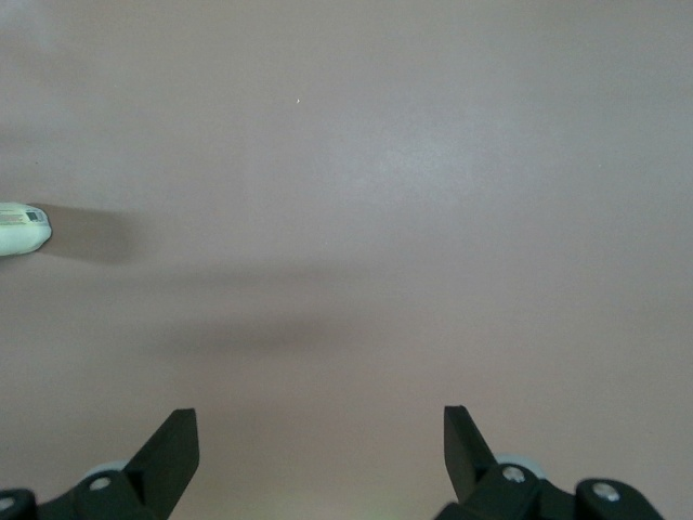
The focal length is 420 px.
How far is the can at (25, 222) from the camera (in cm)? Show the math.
Real size ≈ 6.9 cm
Edge pixels: (25, 205), (25, 254)
Size in the image = 254 - 205 = 49 px
Distance = focal length · real size / size in the image = 420 · 6.9 / 49 = 59.1 cm
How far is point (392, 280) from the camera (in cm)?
64.0
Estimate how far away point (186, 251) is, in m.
0.633
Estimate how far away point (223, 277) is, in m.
0.638
